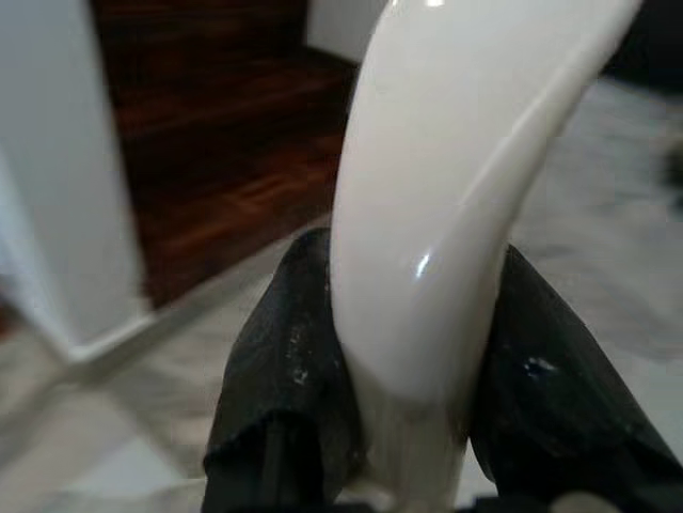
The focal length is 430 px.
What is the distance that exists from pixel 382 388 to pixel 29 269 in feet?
3.016

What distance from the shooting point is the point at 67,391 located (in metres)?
0.841

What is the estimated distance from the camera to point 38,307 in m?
0.862

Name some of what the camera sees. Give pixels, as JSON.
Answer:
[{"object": "dustpan handle", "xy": [448, 203]}]

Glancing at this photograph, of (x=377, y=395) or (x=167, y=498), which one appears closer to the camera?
(x=377, y=395)

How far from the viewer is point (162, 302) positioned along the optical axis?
34.91 inches

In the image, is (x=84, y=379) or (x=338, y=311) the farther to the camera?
(x=84, y=379)

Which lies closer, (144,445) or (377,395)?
(377,395)

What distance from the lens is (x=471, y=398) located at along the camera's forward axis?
0.068 metres

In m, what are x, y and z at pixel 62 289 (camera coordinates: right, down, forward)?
(-0.476, 0.062, 0.740)

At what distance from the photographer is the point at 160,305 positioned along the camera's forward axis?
88.6cm

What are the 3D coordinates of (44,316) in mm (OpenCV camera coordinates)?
(-602, 130, 879)

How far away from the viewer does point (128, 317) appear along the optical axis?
0.845 meters

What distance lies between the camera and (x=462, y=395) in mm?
66

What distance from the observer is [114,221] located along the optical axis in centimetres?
75.6

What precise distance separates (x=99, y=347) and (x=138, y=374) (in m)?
0.102

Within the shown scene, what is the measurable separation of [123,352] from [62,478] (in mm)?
228

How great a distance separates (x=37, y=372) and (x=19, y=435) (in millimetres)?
120
